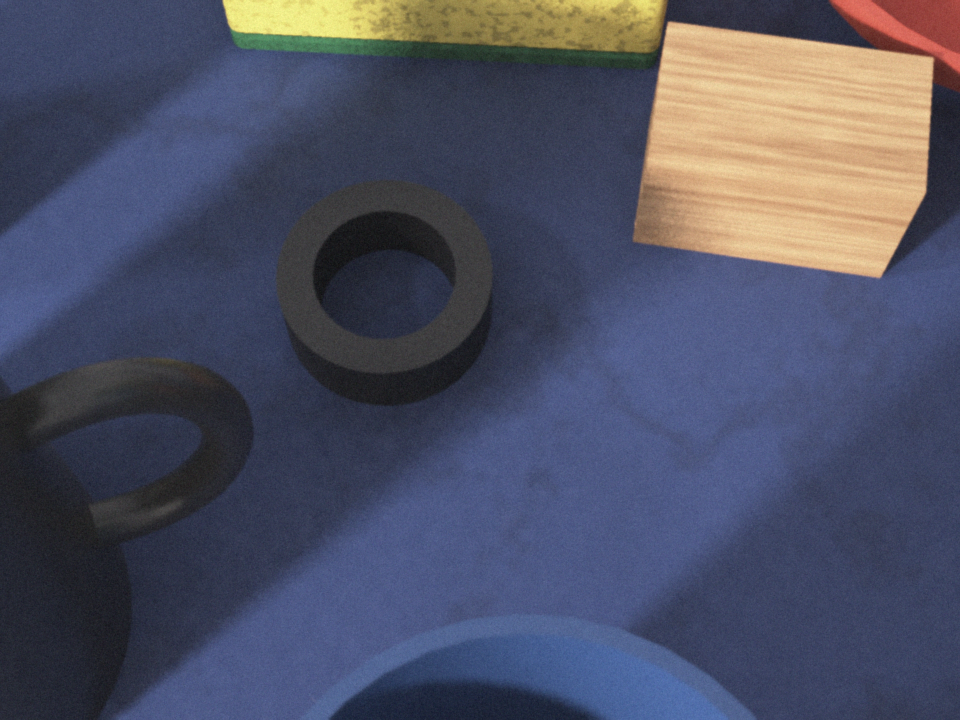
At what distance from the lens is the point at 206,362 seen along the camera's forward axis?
349 mm

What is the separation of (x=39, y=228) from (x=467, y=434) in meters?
0.12

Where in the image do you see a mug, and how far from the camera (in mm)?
(78, 535), 284 mm

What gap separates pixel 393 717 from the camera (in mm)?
239

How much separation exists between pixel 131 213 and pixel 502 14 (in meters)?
0.10

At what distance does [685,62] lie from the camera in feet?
1.09

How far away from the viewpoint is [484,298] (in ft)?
1.10

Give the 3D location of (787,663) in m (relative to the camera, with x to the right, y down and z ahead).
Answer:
(0.065, 0.064, 0.321)

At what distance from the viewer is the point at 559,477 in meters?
0.34

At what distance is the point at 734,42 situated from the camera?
1.101 ft

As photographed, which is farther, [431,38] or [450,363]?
[431,38]

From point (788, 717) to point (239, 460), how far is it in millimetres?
127

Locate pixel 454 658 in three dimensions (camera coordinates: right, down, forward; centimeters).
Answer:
(-0.4, 4.5, 22.9)

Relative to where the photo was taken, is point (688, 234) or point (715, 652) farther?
point (688, 234)

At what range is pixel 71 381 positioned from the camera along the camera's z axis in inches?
9.88

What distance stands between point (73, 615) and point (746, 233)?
0.17 metres

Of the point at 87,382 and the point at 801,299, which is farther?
the point at 801,299

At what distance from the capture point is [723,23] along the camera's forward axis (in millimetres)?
386
